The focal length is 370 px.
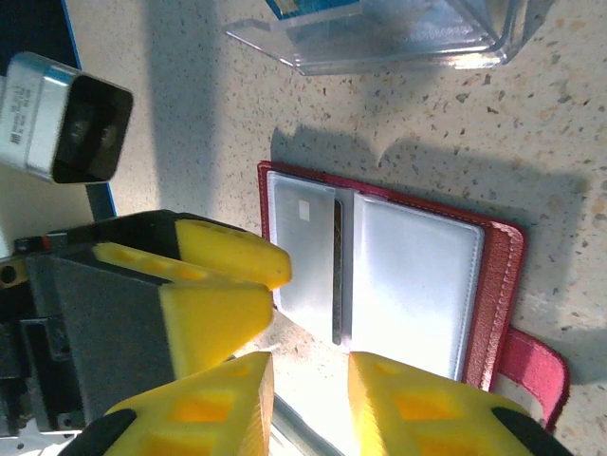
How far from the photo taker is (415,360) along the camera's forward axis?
16.8 cm

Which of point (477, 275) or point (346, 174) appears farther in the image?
point (346, 174)

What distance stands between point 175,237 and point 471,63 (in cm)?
15.0

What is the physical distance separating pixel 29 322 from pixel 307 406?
0.208 metres

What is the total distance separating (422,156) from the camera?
0.487ft

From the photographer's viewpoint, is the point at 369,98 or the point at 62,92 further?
the point at 369,98

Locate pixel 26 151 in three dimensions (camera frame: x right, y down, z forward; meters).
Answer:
(-0.104, -0.030, 0.137)

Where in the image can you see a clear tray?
(473,38)

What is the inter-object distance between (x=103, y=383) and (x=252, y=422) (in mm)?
77

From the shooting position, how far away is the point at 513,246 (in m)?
0.123

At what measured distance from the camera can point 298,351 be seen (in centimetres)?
26.8

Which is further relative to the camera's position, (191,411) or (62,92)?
(62,92)

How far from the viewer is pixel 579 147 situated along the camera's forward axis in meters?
0.108

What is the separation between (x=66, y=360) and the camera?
129 mm

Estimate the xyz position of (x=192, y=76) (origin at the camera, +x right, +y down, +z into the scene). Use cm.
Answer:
(-8.8, -12.0, 28.7)

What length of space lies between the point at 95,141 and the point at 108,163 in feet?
0.051

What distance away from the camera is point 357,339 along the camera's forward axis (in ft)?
0.644

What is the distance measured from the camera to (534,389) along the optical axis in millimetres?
135
